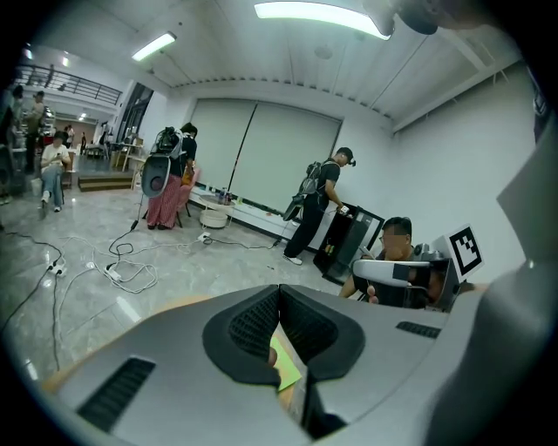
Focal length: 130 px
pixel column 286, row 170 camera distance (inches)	103
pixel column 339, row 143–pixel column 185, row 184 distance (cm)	279
